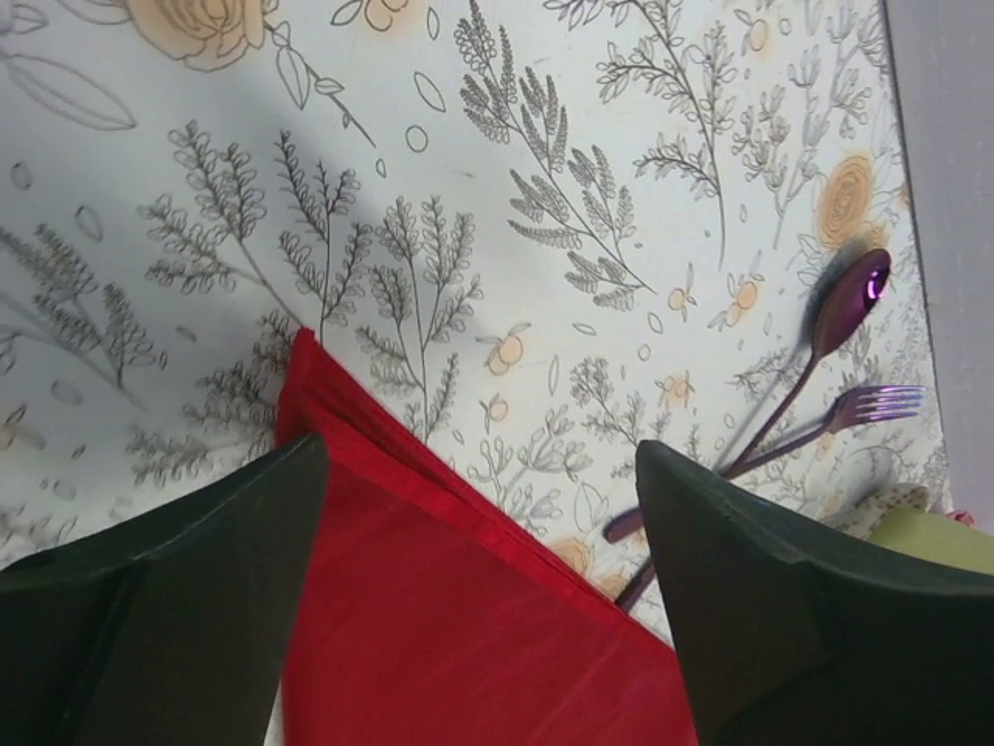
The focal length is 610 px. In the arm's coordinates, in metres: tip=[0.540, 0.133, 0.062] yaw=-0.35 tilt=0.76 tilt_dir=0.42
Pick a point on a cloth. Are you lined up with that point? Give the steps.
Cloth: pixel (446, 630)
Where the gripper would land, going straight down: (410, 401)
Offset right in the image ≈ 0.012 m
Offset up in the image ≈ -0.094 m
Image right, in the arm's axes = (cos(yaw), sin(yaw)) = (cos(-0.35), sin(-0.35)) = (0.939, -0.343)
Image up, in the arm's axes = (-sin(yaw), cos(yaw)) = (0.343, 0.939)
Move = offset right · image right + offset up · image up = 0.012 · (0.939, -0.343) + (-0.094) · (0.343, 0.939) = (-0.021, -0.092) m
Goal = tip + move = (0.540, 0.133) + (-0.021, -0.092) = (0.519, 0.041) m
Length of the move = √((-0.021)² + (-0.092)²) = 0.094 m
Lined up (within 0.02 m)? 0.094 ≥ 0.02, so no
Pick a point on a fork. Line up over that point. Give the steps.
Fork: pixel (864, 404)
Where the gripper would land, going straight down: (410, 401)
Offset right in the image ≈ 0.269 m
Offset up in the image ≈ -0.064 m
Image right, in the arm's axes = (cos(yaw), sin(yaw)) = (cos(-0.35), sin(-0.35)) = (0.939, -0.343)
Image up, in the arm's axes = (-sin(yaw), cos(yaw)) = (0.343, 0.939)
Move = offset right · image right + offset up · image up = 0.269 · (0.939, -0.343) + (-0.064) · (0.343, 0.939) = (0.231, -0.152) m
Goal = tip + move = (0.540, 0.133) + (0.231, -0.152) = (0.771, -0.019) m
Length of the move = √(0.231² + (-0.152)²) = 0.277 m
Lined up before the move (within 0.02 m)? 0.277 ≥ 0.02, so no
